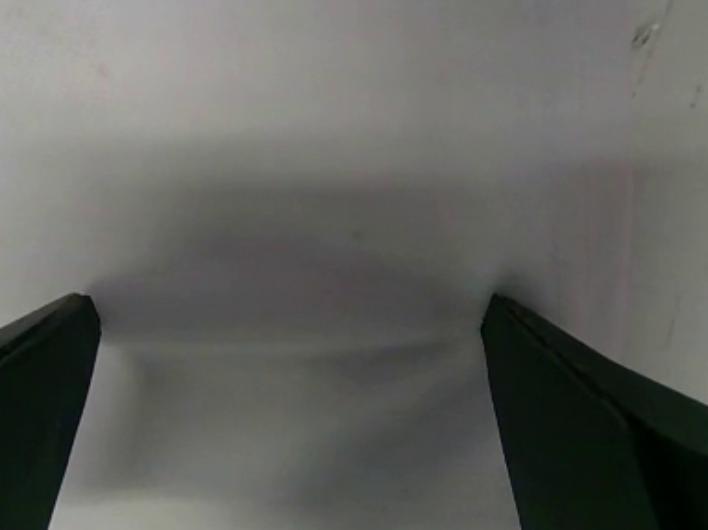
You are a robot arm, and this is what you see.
Operator: Please verify whether the lens is less than 0.2 m from the point at x=638, y=266. (yes/no)
Robot: yes
Operator: how far away is the point at x=50, y=167 from the camera in this shot
Round it. Tell me briefly.
Robot: Roughly 0.15 m.
Operator: camera to the point at x=213, y=87 distance pls
Round it. Tell me briefly.
Robot: Approximately 0.14 m.
